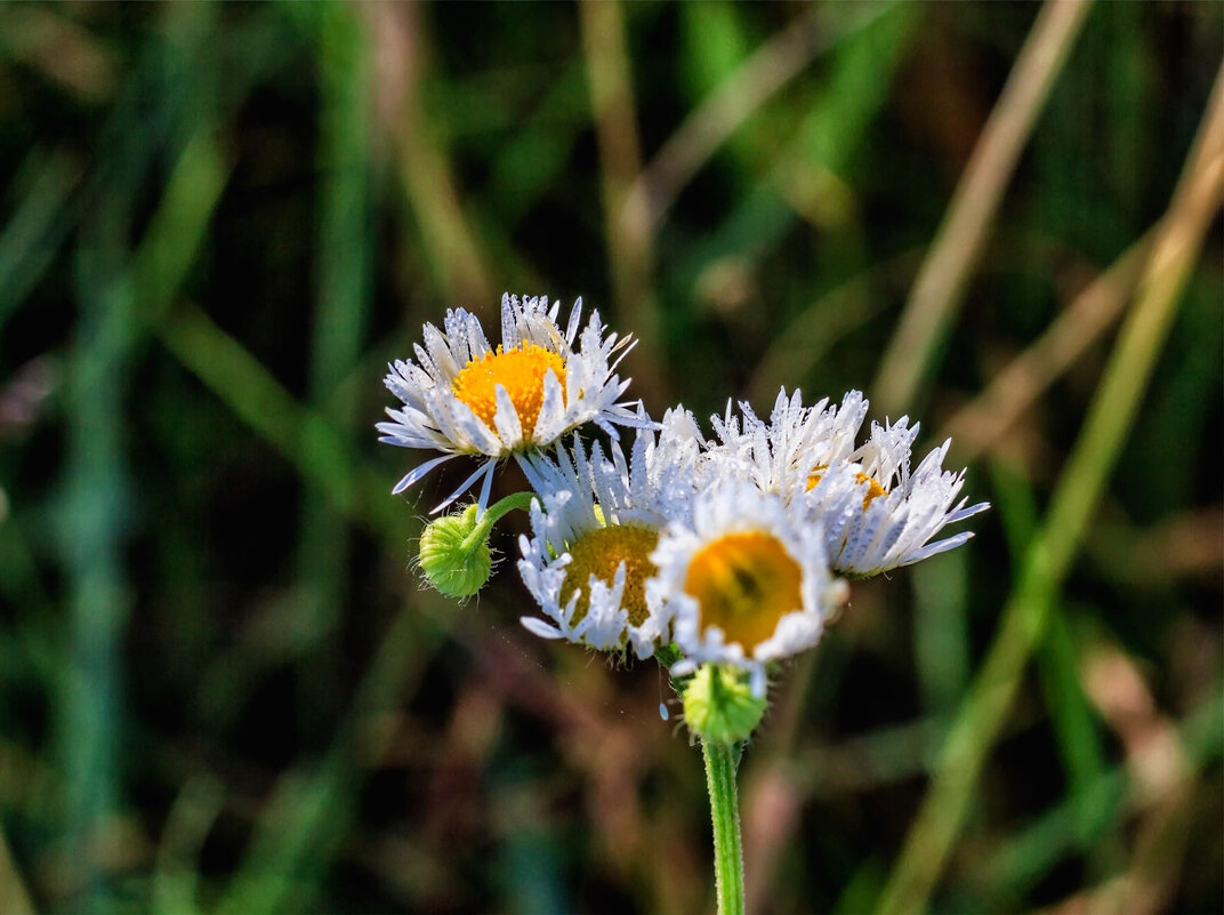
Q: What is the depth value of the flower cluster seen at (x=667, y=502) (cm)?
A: ~10.5 centimeters
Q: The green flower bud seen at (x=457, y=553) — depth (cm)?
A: ~11.1 centimeters
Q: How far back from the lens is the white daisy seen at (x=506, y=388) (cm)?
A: ~11.3 centimeters
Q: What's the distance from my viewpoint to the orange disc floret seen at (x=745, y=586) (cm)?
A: ~10.0 centimeters
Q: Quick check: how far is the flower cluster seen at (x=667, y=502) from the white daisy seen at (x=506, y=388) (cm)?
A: ~1.4 centimeters
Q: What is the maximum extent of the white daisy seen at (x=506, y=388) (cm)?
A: ~1.6 centimeters
